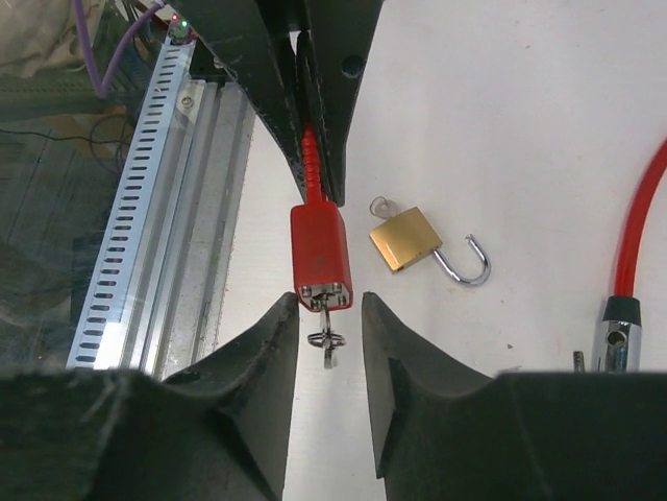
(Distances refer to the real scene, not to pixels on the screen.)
Question: Distance, the point at 346,460 to the point at 88,160?
Answer: 39.5 cm

Question: How far are the point at 477,87 and the point at 593,127 from each other?
Answer: 11.2 cm

Question: Please report the distance between the lens and the point at 88,160.
Answer: 43.1 cm

Question: Give the depth of the point at 346,460 relative to the camera.
Answer: 29.2 cm

Question: Please tell me the depth of the point at 593,127 as seen from the camera.
Answer: 36.8 cm

